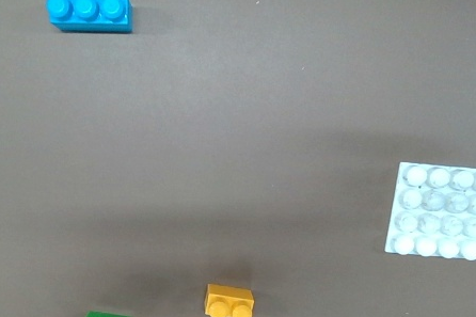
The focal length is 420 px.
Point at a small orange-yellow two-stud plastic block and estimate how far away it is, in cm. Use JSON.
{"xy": [225, 301], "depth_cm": 55.8}
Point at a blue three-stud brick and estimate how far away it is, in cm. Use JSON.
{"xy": [74, 13], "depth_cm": 48.8}
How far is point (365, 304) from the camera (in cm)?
59.7
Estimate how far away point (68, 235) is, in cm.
57.8
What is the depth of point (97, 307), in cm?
59.8
